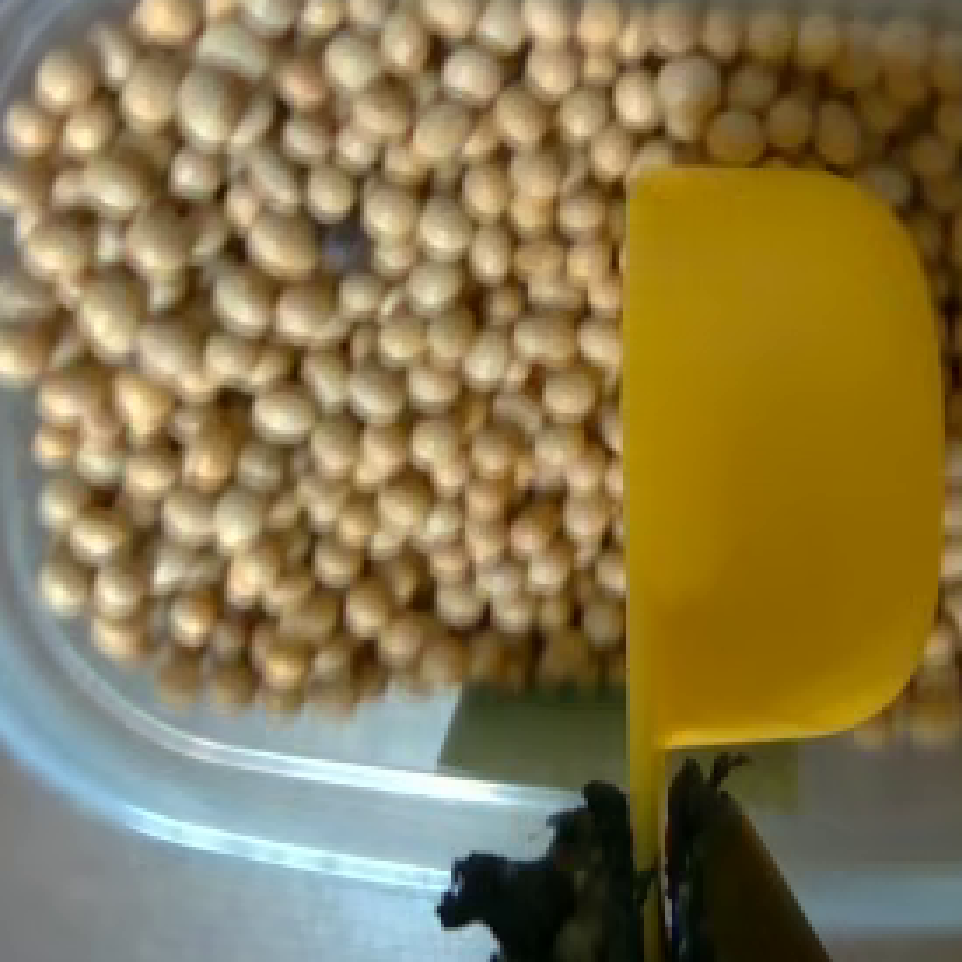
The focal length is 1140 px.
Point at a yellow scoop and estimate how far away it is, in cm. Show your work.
Position in the image: (781, 348)
Opposite edges: (781, 173), (781, 736)
Size in pixels = 736 - 173 = 563 px
True size ≈ 5.4 cm
Distance = focal length · true size / size in pixels = 1140 · 5.4 / 563 = 10.9 cm
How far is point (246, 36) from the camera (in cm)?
12.9
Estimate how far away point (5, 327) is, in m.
0.132
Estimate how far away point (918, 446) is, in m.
0.106
